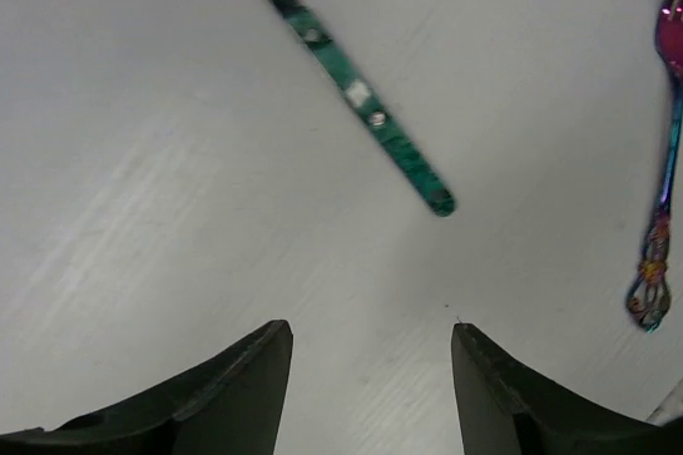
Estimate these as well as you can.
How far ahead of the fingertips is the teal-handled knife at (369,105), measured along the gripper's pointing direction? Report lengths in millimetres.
Looks like 126 millimetres.

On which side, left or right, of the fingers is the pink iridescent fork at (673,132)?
Going by the photo, right.

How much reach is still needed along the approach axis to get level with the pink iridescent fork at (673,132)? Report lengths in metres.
About 0.133 metres along the axis.

